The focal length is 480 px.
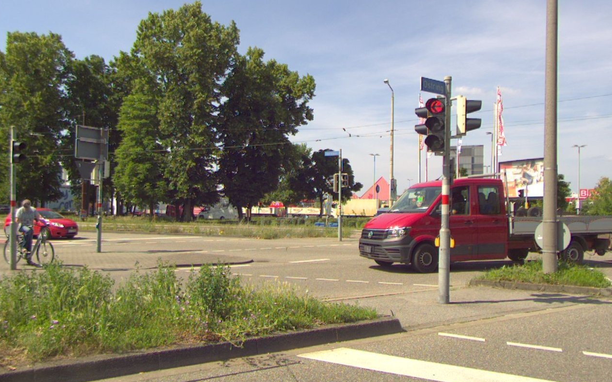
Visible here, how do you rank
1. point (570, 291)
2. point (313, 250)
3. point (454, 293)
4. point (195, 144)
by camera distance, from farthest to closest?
point (195, 144), point (313, 250), point (570, 291), point (454, 293)

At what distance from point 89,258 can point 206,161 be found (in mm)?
35184

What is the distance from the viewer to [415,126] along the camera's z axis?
26.0 feet

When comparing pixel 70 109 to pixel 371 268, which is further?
pixel 70 109

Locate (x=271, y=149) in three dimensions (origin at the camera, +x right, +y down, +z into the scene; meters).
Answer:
(-3.94, -4.49, 53.15)

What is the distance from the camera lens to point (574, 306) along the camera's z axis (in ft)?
24.7

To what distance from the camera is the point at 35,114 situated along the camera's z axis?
60.2 metres

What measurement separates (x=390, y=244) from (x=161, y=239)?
39.4ft

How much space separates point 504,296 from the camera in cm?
807

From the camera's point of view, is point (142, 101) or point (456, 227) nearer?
point (456, 227)

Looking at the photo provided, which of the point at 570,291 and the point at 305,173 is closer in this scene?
the point at 570,291

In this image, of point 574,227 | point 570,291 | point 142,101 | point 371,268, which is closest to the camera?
point 570,291

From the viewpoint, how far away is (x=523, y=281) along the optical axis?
30.4ft

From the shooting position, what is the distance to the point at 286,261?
1334cm

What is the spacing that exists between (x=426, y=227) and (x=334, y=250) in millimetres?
5278

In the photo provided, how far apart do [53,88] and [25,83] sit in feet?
45.7

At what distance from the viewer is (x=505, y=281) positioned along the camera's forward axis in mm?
9366

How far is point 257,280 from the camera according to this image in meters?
9.46

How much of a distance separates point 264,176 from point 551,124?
44.7m

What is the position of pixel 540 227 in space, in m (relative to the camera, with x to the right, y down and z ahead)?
(4.32, 0.67, 9.42)

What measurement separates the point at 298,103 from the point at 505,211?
42.1 meters

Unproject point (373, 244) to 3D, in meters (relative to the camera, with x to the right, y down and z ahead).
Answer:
(1.78, 1.38, 12.95)

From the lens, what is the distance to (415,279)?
9.90m
